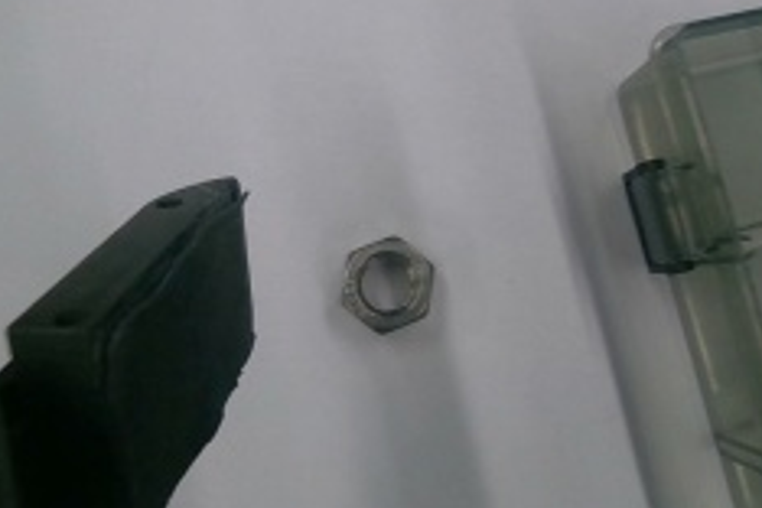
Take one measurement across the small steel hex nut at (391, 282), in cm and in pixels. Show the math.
Real size ≈ 2.3 cm
Edges: (343, 307), (430, 263)
Size in the image = √((430 − 343)² + (307 − 263)²) = 97 px
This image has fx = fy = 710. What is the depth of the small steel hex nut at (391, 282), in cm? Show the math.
Distance = focal length × real size / size in the image = 710 × 2.3 / 97 = 16.8 cm
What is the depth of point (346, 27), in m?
0.187
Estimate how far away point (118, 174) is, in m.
0.173
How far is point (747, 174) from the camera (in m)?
0.195
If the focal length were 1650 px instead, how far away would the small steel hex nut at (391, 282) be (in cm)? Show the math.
Distance = focal length × real size / size in the image = 1650 × 2.3 / 97 = 39.1 cm
